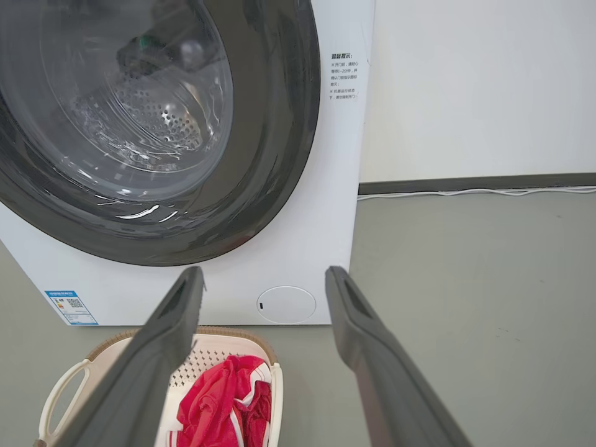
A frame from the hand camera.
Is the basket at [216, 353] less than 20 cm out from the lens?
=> No
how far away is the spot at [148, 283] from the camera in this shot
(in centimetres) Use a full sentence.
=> From the lens, the spot at [148, 283] is about 54.8 cm away.
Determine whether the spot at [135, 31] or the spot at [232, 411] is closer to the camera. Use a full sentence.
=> Between the spot at [135, 31] and the spot at [232, 411], the lens is nearest to the spot at [135, 31].
